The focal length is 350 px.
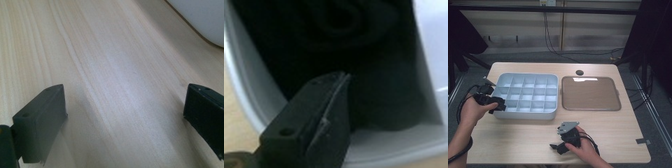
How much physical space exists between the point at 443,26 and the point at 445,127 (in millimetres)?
74

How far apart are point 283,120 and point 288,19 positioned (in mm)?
56

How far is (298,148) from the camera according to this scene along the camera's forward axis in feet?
0.231

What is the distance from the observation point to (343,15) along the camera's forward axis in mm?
125

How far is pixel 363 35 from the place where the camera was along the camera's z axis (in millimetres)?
125

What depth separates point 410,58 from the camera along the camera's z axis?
13.1cm

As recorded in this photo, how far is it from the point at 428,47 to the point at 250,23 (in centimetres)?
9.7

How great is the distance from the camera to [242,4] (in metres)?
0.120

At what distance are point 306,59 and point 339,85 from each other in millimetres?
34

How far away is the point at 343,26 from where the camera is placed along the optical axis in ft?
0.414

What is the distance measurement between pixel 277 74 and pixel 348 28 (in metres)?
0.028

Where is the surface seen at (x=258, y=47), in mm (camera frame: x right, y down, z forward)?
(-26, -13, 129)

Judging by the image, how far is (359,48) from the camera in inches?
5.09

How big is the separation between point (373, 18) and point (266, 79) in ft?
0.135

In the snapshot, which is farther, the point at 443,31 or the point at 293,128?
the point at 443,31

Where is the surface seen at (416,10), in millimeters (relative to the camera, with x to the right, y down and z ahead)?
(43, -40, 182)

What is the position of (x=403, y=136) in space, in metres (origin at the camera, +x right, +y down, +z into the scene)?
(0.026, 0.020, 0.129)

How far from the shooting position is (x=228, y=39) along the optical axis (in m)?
0.106

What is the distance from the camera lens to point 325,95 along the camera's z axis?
0.087 m
